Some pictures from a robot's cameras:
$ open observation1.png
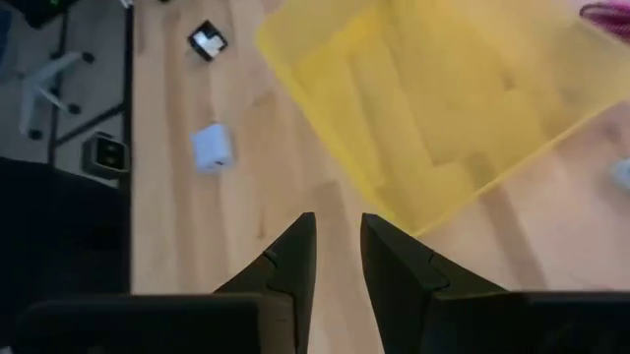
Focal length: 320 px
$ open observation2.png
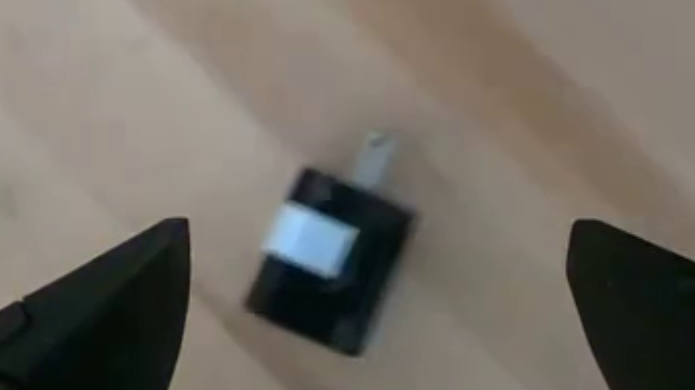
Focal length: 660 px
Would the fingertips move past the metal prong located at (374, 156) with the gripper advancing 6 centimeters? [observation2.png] No.
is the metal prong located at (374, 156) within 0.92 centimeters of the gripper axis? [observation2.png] No.
